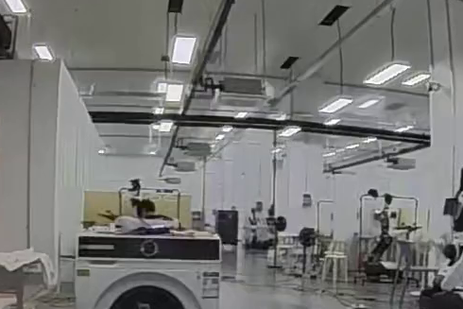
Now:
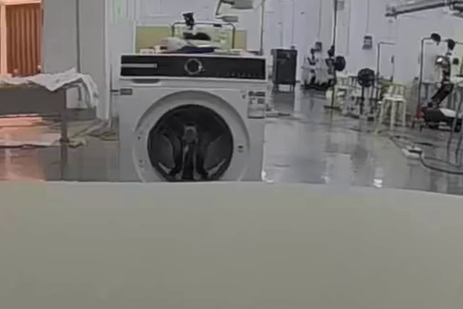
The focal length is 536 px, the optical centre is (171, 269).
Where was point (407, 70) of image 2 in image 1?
[347, 227]
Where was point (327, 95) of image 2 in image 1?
[269, 255]
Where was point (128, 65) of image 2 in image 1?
[86, 246]
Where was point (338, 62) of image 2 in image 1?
[279, 222]
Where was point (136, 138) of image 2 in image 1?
out of view
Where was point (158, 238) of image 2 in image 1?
out of view
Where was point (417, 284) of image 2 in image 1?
out of view
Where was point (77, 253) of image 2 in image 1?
out of view
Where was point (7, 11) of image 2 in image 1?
out of view
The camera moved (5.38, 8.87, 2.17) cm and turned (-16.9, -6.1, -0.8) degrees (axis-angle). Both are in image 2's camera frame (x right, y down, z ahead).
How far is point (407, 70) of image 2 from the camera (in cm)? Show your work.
Match in image 1: (347, 227)
Lens distortion: too large to triangulate
Depth ≈ 728.1 cm
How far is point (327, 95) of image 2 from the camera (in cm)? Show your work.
Match in image 1: (269, 255)
Lens distortion: too large to triangulate
Depth ≈ 738.2 cm
